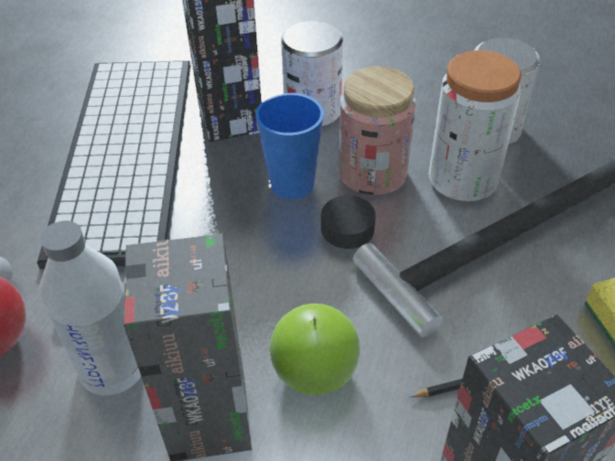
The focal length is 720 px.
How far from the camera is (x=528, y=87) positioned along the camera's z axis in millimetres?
811

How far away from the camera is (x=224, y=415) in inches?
21.95

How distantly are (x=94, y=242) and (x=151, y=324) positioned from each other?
316 millimetres

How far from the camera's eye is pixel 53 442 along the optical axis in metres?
0.61

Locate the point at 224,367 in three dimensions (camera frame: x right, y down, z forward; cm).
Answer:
(-5.9, 9.7, 50.9)

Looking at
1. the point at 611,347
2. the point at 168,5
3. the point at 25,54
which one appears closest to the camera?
the point at 611,347

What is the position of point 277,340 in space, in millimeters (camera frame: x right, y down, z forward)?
(-25, 94, 610)

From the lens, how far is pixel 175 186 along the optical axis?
82.2cm

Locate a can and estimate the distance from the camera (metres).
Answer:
(314, 65), 0.828 metres

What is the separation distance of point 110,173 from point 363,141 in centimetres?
29.3

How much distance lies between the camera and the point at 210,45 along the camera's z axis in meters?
0.79

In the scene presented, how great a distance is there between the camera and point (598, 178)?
793 mm

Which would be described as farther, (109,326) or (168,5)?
(168,5)

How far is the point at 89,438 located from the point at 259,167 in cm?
36.7

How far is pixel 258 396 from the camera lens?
641 millimetres

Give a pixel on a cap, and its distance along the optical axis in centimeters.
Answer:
[348, 221], 75.6 centimeters

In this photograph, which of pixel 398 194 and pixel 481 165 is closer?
pixel 481 165

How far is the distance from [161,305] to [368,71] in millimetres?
402

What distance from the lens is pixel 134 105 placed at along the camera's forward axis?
90.8cm

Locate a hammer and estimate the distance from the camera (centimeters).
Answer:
(472, 248), 72.7 centimeters

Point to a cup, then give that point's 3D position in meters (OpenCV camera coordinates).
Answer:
(290,148), at (-0.018, -0.085, 0.747)
